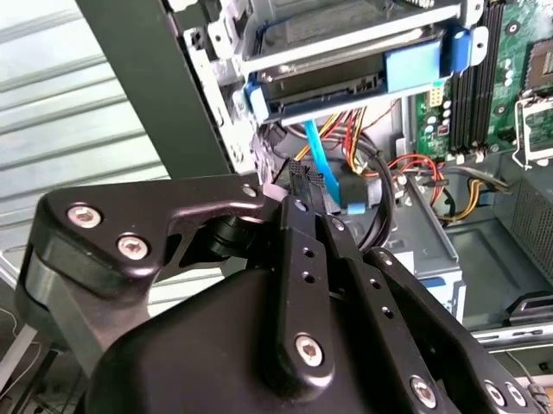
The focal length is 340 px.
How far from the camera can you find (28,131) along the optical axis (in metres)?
0.371

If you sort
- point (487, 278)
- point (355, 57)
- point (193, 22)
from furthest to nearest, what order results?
point (487, 278) → point (355, 57) → point (193, 22)

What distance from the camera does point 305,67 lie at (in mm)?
181

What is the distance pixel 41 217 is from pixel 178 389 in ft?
0.141

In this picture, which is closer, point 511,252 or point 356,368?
point 356,368

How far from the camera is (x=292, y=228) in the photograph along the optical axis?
101 mm

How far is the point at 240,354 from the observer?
0.064 metres

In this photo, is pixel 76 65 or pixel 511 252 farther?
pixel 511 252

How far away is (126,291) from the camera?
6.8 centimetres

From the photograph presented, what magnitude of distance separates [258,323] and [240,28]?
0.192m

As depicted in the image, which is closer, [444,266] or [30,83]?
[444,266]

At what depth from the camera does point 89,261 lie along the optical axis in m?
0.065

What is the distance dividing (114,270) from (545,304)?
363 millimetres

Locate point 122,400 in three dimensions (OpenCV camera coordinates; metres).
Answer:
(-0.023, 0.029, 0.050)

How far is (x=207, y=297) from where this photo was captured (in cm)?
7.2

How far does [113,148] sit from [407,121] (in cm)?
32.1

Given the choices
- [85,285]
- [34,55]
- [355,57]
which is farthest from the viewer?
[34,55]

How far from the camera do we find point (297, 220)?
0.365ft

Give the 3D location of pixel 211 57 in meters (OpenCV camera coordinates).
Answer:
(-0.032, -0.074, 0.171)

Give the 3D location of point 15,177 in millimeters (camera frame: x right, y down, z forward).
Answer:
(-313, -33, 407)

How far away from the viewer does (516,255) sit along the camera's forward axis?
376 millimetres

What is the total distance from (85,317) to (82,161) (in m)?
0.386

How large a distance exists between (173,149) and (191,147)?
10 millimetres
